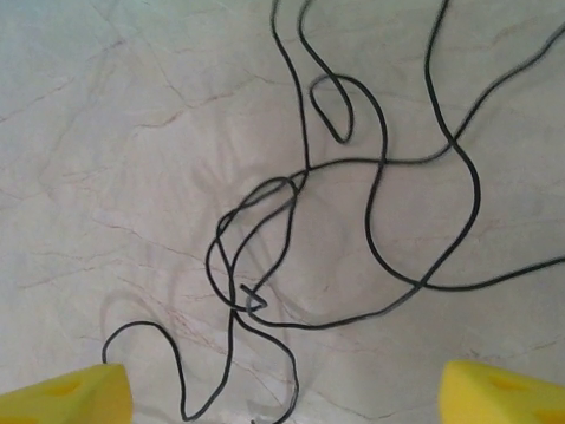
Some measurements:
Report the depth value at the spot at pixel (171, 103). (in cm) 21.3
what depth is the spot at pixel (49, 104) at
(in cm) 25.0
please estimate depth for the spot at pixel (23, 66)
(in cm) 26.1
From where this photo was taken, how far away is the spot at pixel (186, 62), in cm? 21.0
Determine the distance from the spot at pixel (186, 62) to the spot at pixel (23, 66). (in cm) 11.8
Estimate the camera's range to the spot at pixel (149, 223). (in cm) 21.6
